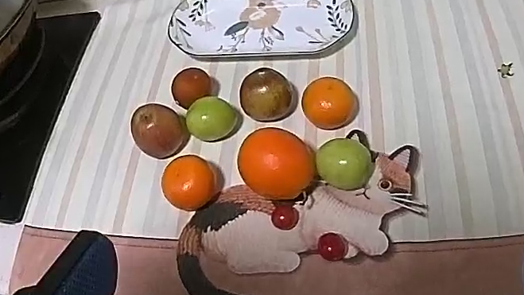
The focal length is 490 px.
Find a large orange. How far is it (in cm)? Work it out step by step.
Position in the image: (277, 165)
Endpoints: (241, 146), (312, 181)
Size in pixels = √((312 - 241)² + (181 - 146)²) = 79 px
True size ≈ 8.7 cm
Depth = focal length · true size / size in pixels = 490 · 8.7 / 79 = 54.0 cm
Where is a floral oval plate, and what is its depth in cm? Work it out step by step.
Position in the image: (285, 18)
Endpoints: (169, 20), (353, 17)
Size in pixels = √((353 - 169)² + (20 - 17)²) = 184 px
True size ≈ 28.3 cm
Depth = focal length · true size / size in pixels = 490 · 28.3 / 184 = 75.4 cm
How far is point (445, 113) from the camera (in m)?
0.620
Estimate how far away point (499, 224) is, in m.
0.514
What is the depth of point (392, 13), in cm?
74.8
